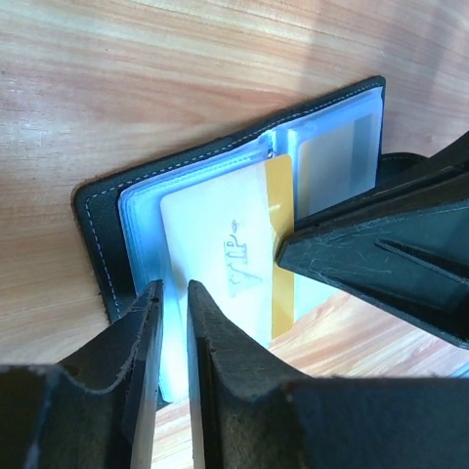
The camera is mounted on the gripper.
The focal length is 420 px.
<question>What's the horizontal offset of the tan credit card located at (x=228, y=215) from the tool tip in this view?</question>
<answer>0.8 inches to the right</answer>
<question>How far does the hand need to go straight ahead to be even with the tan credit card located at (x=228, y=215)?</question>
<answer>0.9 inches</answer>
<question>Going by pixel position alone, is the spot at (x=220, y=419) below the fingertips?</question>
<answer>yes</answer>
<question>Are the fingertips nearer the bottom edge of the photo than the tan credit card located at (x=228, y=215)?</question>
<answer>yes</answer>
